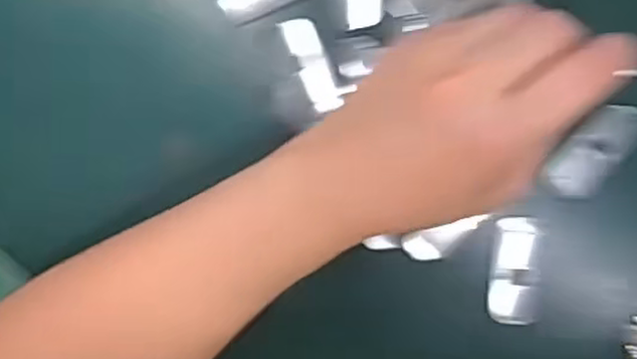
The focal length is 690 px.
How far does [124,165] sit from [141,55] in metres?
0.056

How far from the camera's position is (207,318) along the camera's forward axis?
0.310 metres

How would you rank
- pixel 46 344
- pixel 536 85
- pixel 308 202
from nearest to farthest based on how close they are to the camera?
pixel 536 85
pixel 308 202
pixel 46 344

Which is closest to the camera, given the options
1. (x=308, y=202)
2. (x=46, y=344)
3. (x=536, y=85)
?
(x=536, y=85)

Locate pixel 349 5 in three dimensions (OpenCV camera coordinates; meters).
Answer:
(0.013, -0.080, 0.322)

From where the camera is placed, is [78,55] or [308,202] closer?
[308,202]

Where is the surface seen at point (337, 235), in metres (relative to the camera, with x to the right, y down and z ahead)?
(0.006, 0.023, 0.295)

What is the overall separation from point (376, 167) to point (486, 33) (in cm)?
6.3

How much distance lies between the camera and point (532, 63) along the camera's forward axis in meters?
0.259

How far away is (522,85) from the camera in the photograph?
0.255 m

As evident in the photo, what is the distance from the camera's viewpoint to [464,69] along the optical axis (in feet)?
0.854

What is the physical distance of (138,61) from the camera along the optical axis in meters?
0.339

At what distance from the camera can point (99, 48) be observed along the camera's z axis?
0.338m

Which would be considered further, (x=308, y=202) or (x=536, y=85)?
(x=308, y=202)

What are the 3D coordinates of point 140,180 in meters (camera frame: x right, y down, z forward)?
(-0.090, 0.001, 0.342)

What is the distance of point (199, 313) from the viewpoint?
309 millimetres

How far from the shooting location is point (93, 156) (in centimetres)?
34.1

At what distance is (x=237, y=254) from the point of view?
0.980ft

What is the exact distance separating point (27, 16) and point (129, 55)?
0.058 meters

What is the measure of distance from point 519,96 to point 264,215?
10.8 centimetres

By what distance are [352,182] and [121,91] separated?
0.135m

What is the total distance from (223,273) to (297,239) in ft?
0.119

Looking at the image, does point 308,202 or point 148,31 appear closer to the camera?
point 308,202
